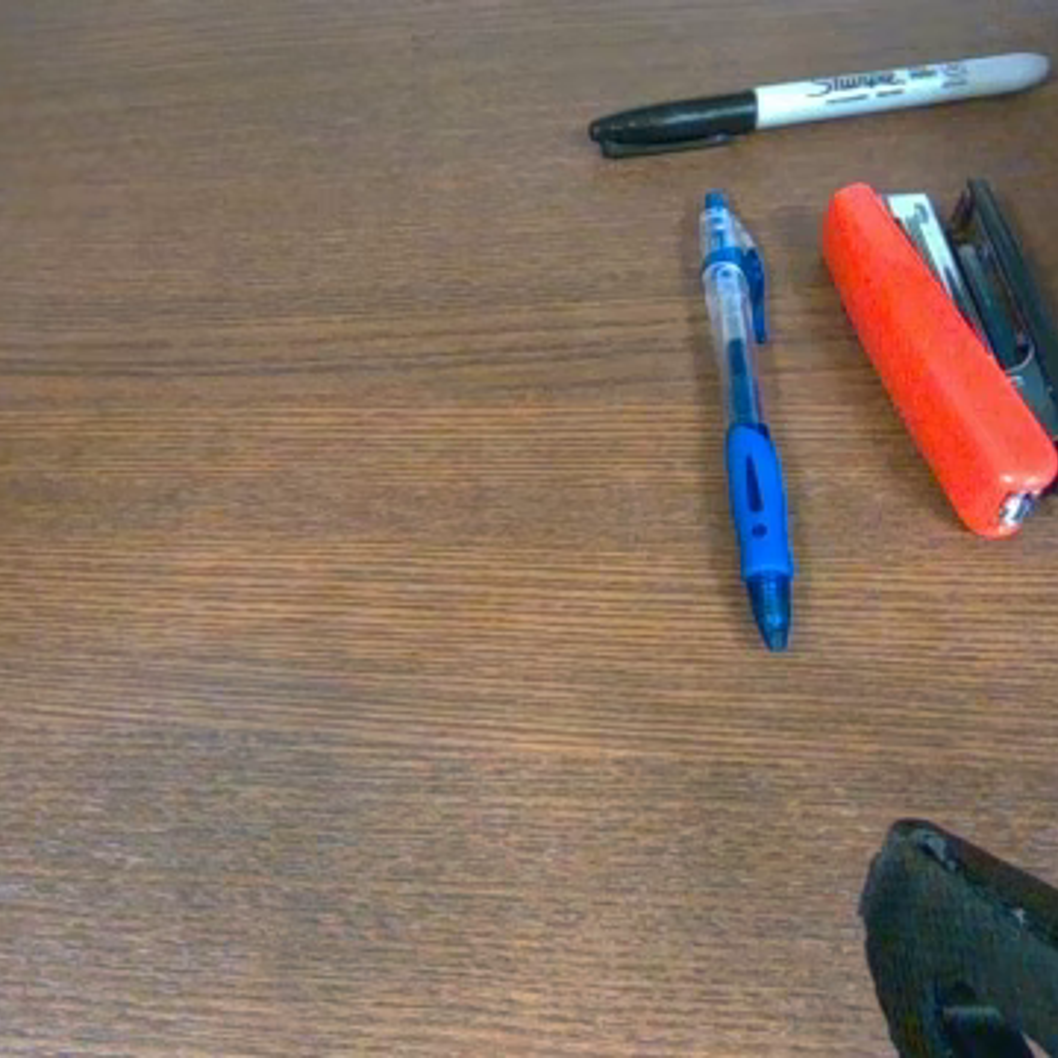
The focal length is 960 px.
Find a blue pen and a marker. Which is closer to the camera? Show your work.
Blue pen: at (736, 265), depth ≈ 25.9 cm
Marker: at (695, 121), depth ≈ 29.5 cm
Compare the depths: 25.9 < 29.5
Closer: blue pen
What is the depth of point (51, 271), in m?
0.318
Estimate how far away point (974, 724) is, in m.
0.195
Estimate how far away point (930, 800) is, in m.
0.188
